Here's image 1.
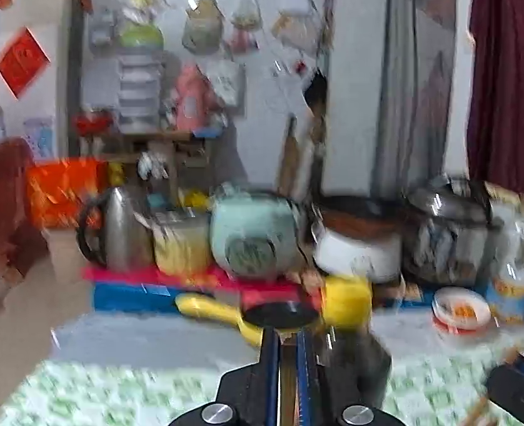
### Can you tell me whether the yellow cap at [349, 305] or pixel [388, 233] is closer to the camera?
the yellow cap at [349, 305]

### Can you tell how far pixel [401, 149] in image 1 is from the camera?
roughly 2242 millimeters

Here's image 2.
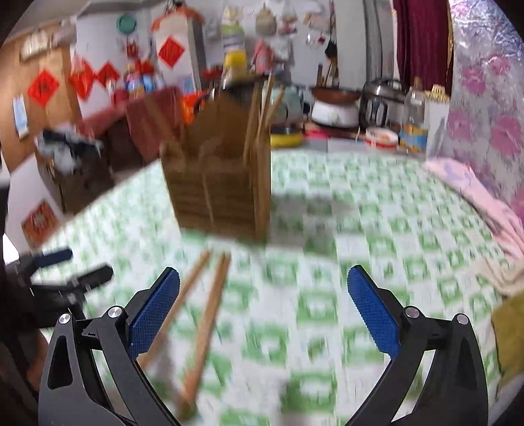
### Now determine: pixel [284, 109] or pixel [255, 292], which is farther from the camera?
pixel [284, 109]

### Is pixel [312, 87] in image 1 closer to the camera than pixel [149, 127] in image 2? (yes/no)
no

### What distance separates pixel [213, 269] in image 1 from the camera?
roughly 1001 millimeters

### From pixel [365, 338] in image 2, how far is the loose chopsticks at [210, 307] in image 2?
roughly 167 millimeters

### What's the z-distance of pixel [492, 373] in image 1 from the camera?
roughly 134 millimeters

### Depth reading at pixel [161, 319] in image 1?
roughly 768 millimeters

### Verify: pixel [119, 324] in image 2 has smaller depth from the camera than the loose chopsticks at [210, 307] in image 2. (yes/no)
yes

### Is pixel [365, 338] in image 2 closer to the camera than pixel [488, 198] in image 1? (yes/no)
yes

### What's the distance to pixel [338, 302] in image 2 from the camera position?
roughly 200 millimeters

